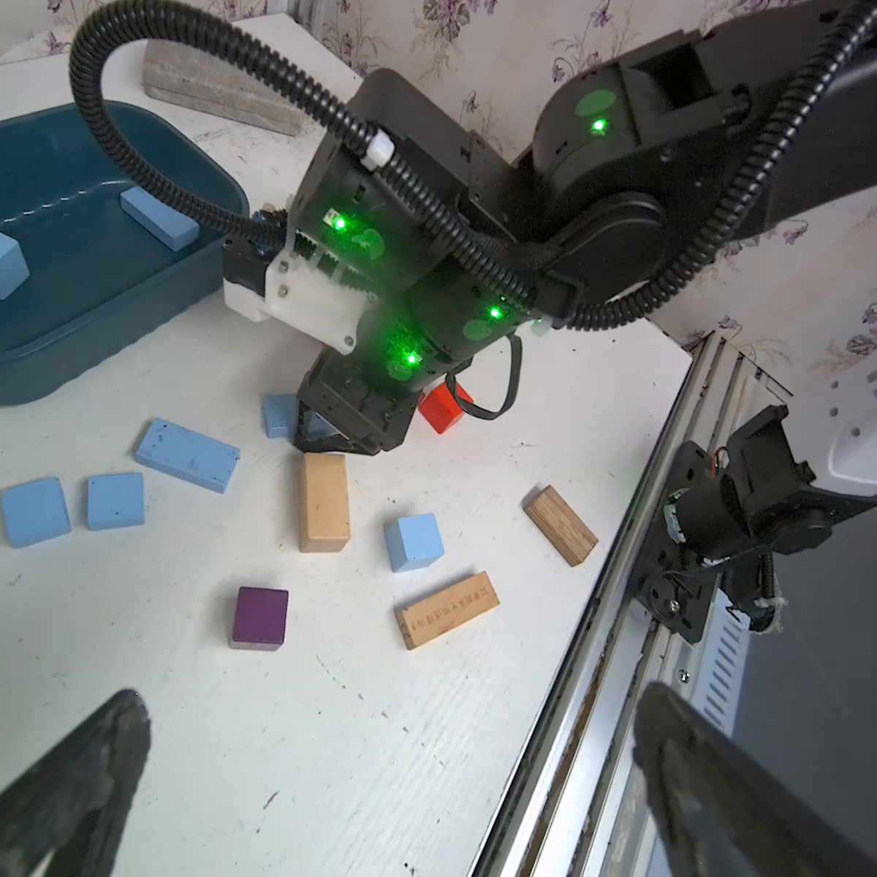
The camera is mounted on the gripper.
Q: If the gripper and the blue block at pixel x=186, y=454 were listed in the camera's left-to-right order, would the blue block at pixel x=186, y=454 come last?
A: no
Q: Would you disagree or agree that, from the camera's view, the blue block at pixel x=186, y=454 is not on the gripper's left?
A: disagree
